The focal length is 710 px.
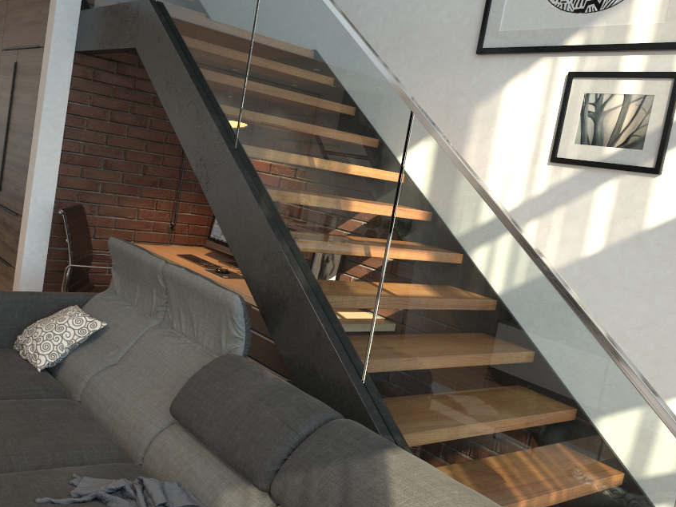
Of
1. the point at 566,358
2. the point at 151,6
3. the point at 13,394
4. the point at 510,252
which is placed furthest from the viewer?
the point at 151,6

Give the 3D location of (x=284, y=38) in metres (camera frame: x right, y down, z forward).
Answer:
(-0.22, -0.89, 2.90)

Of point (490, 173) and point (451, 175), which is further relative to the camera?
point (490, 173)

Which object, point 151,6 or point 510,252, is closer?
point 510,252

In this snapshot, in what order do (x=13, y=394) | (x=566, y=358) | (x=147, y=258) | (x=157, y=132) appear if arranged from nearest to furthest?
(x=566, y=358)
(x=13, y=394)
(x=147, y=258)
(x=157, y=132)

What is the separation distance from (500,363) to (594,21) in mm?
1844

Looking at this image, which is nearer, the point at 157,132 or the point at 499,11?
the point at 499,11

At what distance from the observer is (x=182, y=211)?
538 centimetres

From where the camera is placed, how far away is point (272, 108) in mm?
2943

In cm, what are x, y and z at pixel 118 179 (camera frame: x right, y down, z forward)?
(-157, -53, 500)

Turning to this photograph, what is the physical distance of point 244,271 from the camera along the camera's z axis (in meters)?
2.95

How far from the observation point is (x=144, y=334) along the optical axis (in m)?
3.19

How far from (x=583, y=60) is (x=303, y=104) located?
1311 millimetres

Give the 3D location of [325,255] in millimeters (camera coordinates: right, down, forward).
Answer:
(-46, 9, 2627)

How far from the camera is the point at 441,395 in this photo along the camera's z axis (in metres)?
2.18

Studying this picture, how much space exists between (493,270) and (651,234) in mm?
1178

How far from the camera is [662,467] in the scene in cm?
168

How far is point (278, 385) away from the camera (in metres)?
2.44

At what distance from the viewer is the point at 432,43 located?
3.85 m

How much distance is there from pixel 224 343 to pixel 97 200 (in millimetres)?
2552

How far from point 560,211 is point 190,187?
120 inches

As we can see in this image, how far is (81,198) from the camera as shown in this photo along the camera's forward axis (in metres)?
4.86

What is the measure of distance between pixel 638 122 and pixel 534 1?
0.82 meters
